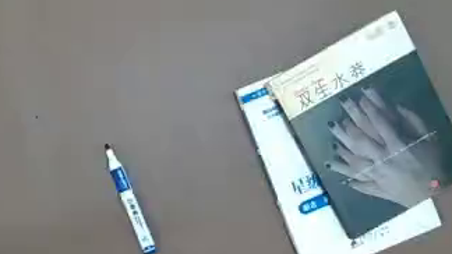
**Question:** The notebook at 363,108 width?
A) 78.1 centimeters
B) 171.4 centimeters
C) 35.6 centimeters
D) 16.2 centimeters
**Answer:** D

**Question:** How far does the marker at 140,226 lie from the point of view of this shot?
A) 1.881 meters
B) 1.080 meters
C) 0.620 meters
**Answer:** C

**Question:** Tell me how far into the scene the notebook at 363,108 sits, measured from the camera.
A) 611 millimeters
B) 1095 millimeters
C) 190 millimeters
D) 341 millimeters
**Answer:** A

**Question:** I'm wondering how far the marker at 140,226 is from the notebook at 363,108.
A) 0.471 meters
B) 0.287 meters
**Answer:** B

